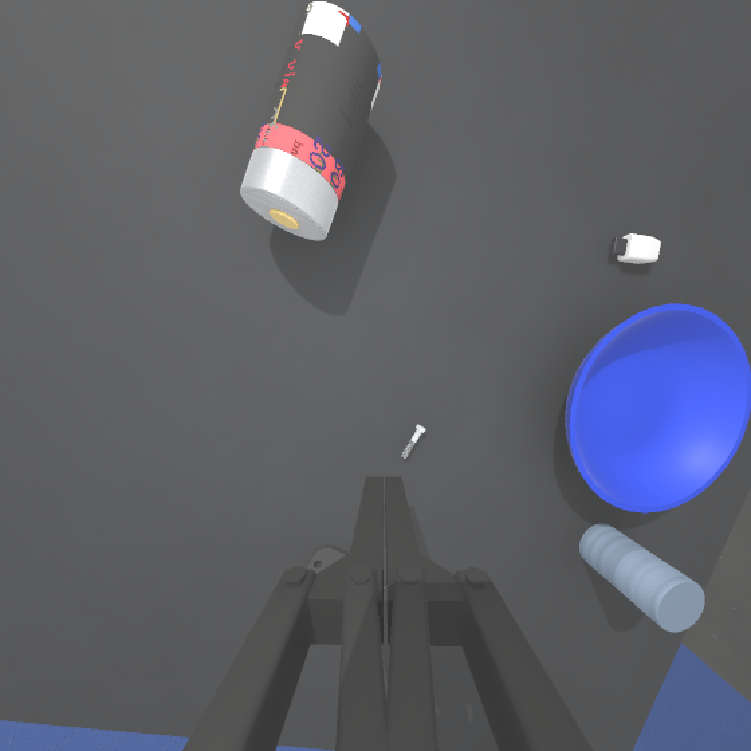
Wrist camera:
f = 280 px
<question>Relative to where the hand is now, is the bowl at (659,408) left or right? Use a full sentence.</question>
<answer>The bowl at (659,408) is positioned to the gripper's right.</answer>
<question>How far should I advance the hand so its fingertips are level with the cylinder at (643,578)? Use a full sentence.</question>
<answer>The remaining forward travel before the fingers are even with the cylinder at (643,578) is 1.3 cm.</answer>
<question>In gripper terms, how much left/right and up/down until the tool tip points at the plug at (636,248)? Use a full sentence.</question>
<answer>The in-plane displacement between the gripper axis and the plug at (636,248) amounts to 12.7 cm to the right and 10.7 cm up.</answer>
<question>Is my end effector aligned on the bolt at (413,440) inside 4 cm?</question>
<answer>yes</answer>
